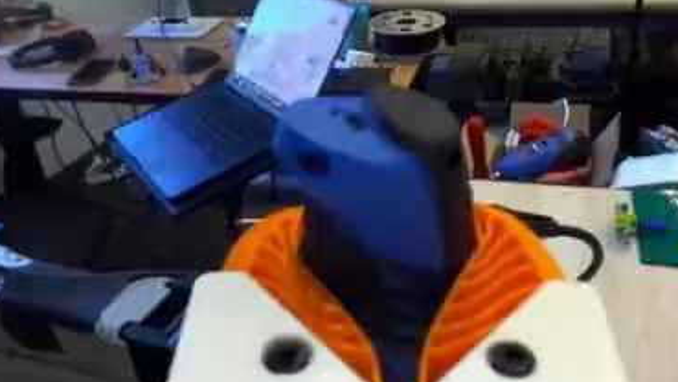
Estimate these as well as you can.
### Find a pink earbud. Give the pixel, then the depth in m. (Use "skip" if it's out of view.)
skip

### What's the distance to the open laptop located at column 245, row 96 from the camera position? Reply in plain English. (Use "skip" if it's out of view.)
It's about 1.24 meters away.

